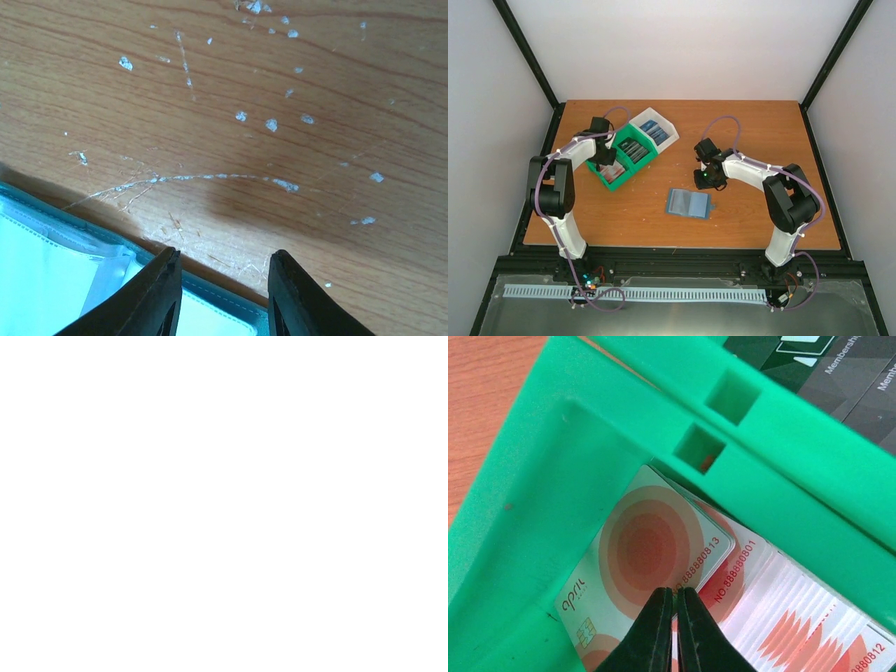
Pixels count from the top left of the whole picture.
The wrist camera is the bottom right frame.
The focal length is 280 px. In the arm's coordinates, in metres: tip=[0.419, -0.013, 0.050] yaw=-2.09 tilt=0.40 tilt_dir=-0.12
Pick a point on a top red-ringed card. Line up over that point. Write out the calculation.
Top red-ringed card: pixel (650, 547)
Where the gripper would land: (673, 605)
Offset right in the picture ≈ -0.010 m
Offset up in the picture ≈ 0.018 m
Picture right, in the arm's axes = (cos(yaw), sin(yaw)) = (cos(-2.09), sin(-2.09)) = (-0.496, -0.868)
Picture up, in the arm's axes = (-sin(yaw), cos(yaw)) = (0.868, -0.496)
Move = offset right · picture right + offset up · picture up = -0.010 · (-0.496, -0.868) + 0.018 · (0.868, -0.496) = (0.021, 0.000) m
New position = tip + move = (0.419, -0.013) + (0.021, 0.000) = (0.440, -0.013) m
Length of the move = √(0.021² + 0.000²) = 0.021 m
Already lined up (within 0.02 m)? 0.021 ≥ 0.02, so no
